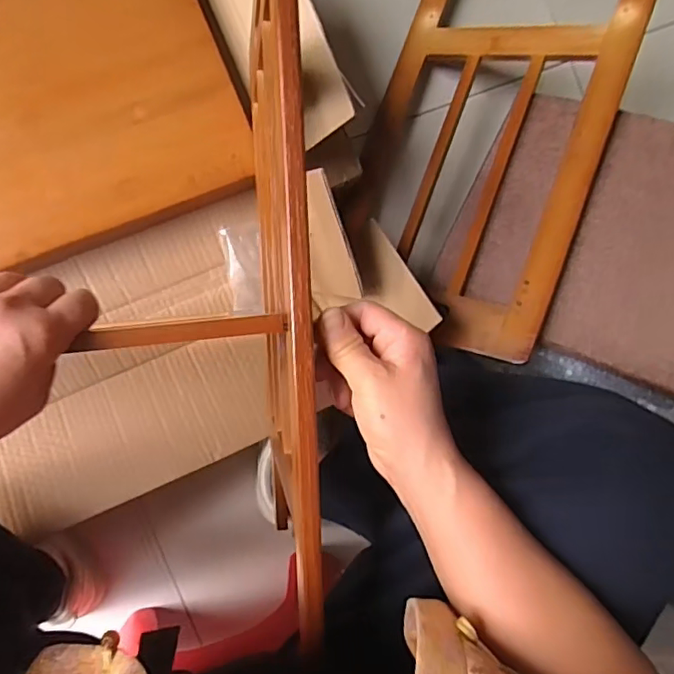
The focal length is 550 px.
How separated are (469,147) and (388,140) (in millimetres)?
118

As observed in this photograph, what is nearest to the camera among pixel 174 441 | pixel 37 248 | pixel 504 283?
pixel 37 248

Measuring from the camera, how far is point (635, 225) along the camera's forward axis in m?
0.63

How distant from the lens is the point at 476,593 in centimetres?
30.4

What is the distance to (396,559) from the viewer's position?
1.317ft

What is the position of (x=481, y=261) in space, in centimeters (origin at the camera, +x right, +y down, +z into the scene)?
(17.2, -8.9, 67.5)

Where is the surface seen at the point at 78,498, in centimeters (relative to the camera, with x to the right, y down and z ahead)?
(-28.2, 17.6, 56.8)

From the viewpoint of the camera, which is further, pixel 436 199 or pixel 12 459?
pixel 436 199

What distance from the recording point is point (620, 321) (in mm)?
621

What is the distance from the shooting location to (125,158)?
0.57 m

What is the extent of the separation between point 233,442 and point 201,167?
301mm

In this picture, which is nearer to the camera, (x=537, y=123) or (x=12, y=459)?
(x=12, y=459)

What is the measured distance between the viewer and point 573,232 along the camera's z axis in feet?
2.10

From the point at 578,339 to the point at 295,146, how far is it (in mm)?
445

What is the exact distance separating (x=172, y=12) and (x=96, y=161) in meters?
0.18

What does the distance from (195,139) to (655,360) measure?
1.784ft

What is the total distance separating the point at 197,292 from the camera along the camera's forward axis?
2.122ft

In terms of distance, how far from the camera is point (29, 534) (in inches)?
21.51

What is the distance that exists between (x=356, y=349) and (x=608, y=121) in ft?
1.63

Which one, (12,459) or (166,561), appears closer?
(12,459)

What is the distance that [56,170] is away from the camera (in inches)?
21.56

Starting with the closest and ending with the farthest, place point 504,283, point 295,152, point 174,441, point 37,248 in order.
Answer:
point 295,152 < point 37,248 < point 174,441 < point 504,283

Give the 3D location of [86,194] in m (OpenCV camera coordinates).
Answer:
(-0.256, -0.145, 0.552)
